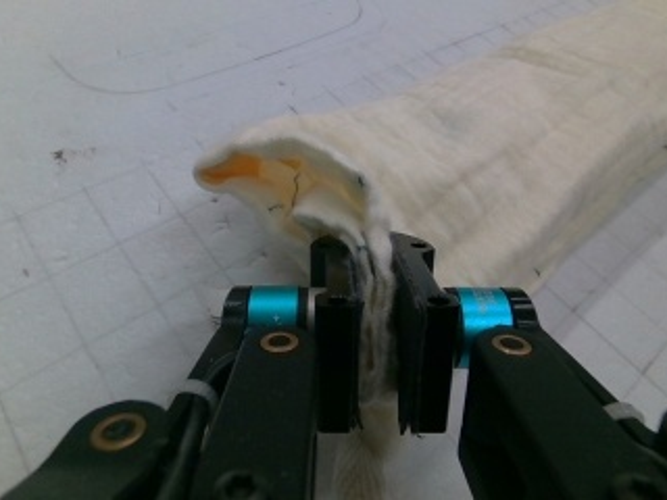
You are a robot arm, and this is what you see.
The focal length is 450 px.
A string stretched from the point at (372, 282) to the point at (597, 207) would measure 4.4 inches.
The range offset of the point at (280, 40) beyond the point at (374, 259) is 4.1 inches.
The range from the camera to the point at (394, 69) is 7.8 inches.
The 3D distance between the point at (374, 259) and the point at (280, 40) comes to 5.7 inches.
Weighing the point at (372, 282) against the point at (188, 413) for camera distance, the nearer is the point at (188, 413).
